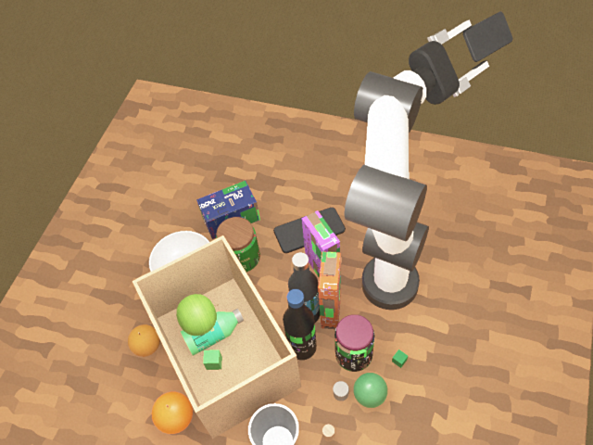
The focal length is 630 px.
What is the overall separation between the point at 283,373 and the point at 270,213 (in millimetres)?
460

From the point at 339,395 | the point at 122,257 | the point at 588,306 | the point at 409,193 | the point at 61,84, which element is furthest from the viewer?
the point at 61,84

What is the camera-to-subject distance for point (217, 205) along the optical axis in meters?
1.448

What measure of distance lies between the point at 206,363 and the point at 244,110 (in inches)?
28.63

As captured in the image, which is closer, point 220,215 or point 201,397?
point 201,397

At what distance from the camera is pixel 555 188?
1.505 metres

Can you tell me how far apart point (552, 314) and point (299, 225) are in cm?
58.2

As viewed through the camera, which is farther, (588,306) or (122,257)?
(122,257)

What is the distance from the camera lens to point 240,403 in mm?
1171

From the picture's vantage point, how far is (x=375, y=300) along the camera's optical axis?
52.90 inches

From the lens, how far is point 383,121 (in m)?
1.090

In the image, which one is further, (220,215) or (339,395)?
(220,215)

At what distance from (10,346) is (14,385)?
0.301 feet

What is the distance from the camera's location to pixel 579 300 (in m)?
1.344

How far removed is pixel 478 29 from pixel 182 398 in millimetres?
971

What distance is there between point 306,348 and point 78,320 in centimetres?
51.7

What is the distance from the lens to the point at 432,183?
60.50 inches

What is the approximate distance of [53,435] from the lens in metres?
1.257

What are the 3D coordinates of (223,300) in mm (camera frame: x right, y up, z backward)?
(-160, -172, -1394)

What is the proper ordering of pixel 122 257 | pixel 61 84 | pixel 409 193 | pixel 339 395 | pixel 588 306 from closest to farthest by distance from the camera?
pixel 409 193, pixel 339 395, pixel 588 306, pixel 122 257, pixel 61 84

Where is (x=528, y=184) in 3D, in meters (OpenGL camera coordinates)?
(0.556, 0.092, -1.518)

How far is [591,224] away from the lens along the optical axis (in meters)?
1.445

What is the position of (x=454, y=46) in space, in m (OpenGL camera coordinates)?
(0.680, 0.756, -2.730)
